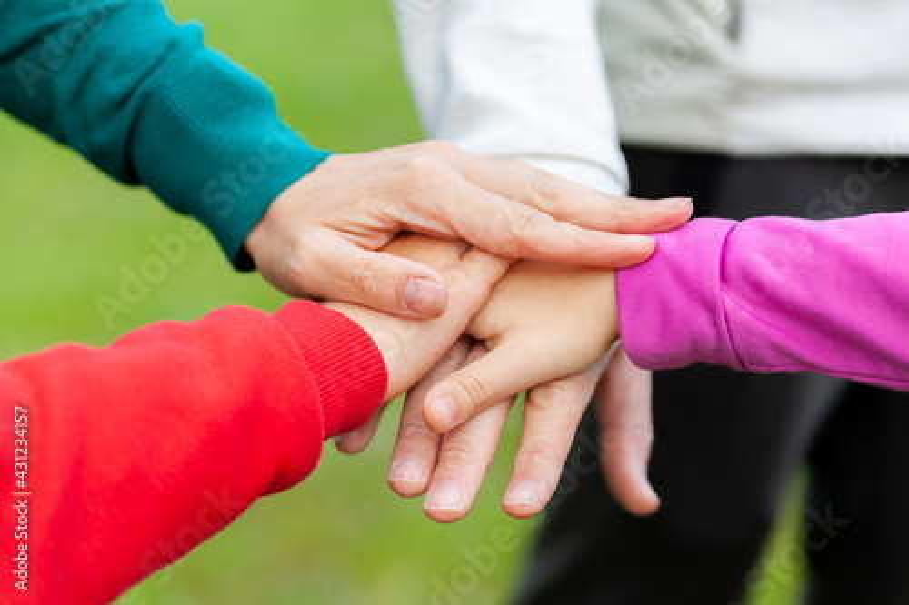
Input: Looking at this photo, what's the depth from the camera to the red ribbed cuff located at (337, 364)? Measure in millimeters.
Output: Roughly 744 millimetres.
